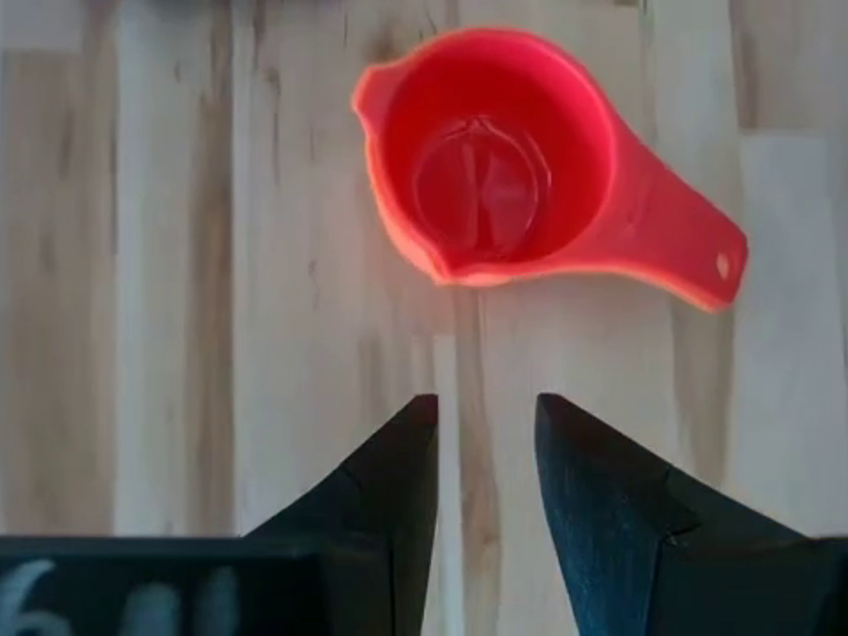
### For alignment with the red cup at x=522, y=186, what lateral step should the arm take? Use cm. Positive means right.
2.2

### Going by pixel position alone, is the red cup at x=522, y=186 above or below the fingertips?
above

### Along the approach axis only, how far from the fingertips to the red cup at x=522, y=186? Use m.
0.143

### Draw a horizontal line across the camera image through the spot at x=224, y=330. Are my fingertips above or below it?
below

